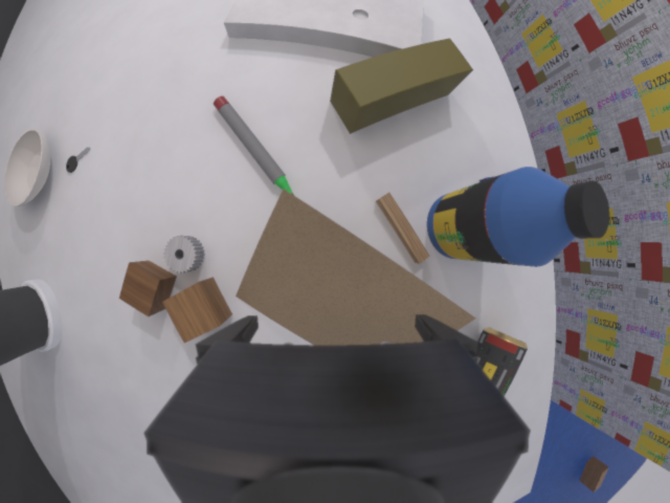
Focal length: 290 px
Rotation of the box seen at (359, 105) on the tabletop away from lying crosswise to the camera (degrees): 28 deg
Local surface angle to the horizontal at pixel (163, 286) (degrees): 90 deg
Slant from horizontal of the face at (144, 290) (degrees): 0 deg
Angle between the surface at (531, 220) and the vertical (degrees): 31 deg
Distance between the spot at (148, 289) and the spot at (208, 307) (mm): 59 millimeters
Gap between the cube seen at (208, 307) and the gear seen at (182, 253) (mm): 13 millimeters
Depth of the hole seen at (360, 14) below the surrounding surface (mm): 5 millimeters
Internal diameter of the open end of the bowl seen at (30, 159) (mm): 90 millimeters
